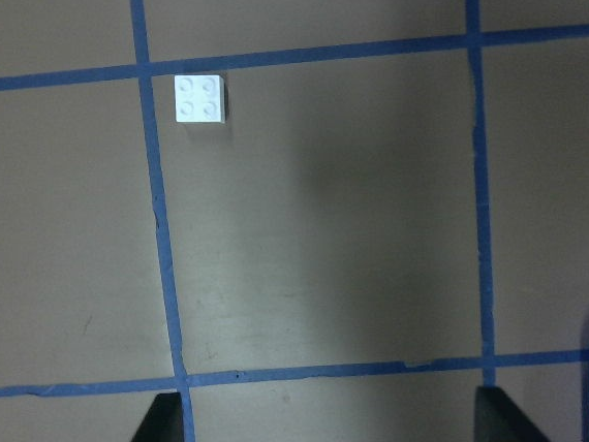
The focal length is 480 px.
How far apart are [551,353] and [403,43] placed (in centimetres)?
26.1

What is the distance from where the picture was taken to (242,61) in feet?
1.163

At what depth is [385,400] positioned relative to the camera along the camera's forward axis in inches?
15.01

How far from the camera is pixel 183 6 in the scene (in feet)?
1.154

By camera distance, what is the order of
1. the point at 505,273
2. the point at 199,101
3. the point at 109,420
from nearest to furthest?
the point at 199,101 → the point at 505,273 → the point at 109,420

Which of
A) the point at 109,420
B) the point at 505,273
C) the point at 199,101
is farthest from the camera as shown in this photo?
the point at 109,420

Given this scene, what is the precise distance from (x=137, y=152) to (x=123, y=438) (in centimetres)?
23.5

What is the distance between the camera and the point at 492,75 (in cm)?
35.1

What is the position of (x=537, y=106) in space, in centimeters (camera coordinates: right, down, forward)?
(17.7, -8.3, 35.2)

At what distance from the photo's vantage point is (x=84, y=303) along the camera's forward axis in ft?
1.243

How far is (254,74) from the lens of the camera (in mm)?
355

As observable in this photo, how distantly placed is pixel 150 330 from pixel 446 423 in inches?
9.77

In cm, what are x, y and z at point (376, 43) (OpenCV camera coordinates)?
(5.9, -12.8, 35.0)

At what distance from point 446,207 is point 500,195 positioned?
0.040 metres

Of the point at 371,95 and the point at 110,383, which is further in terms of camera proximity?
the point at 110,383

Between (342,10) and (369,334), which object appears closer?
(342,10)

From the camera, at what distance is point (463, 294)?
0.369 m

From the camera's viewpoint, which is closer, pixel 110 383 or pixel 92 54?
pixel 92 54

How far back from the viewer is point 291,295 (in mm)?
373

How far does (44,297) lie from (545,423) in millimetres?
410

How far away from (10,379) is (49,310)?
2.75 inches

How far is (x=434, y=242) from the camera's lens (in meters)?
0.365

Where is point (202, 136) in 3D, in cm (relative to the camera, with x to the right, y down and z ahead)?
(-7.0, -6.4, 36.2)
